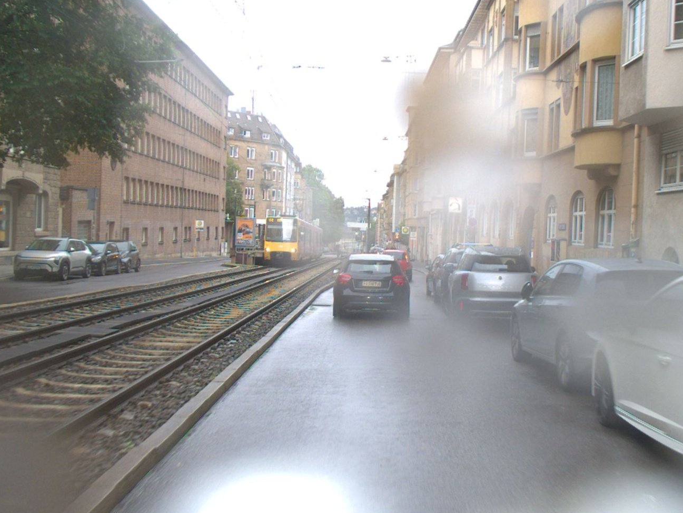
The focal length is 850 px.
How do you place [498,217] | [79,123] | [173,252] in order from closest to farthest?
[79,123]
[498,217]
[173,252]

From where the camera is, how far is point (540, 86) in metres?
32.8

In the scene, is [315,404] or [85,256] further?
[85,256]

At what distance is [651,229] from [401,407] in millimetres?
13688

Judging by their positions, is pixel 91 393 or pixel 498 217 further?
pixel 498 217

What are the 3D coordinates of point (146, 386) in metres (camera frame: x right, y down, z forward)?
(-2.09, 1.34, 9.28)

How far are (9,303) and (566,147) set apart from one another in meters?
18.1

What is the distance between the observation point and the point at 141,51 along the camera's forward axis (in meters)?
24.1

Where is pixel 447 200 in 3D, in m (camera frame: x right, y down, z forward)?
(9.02, -4.54, 71.81)

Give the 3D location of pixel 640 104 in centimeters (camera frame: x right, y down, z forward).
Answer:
(645, -313, 1804)

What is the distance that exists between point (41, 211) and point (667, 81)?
3477 centimetres

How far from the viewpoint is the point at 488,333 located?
638 inches

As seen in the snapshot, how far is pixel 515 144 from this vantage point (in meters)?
34.6

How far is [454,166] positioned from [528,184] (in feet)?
99.3

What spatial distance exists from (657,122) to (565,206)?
9358 mm

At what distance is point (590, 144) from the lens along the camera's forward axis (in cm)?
2320

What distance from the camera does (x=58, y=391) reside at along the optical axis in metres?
9.52

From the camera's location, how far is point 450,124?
7244 centimetres

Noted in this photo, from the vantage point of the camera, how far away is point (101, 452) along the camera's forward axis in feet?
21.1

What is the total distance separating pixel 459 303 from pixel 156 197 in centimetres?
5354

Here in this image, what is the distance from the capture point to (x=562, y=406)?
330 inches

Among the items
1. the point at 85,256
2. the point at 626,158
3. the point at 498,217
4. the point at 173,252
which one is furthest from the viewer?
the point at 173,252
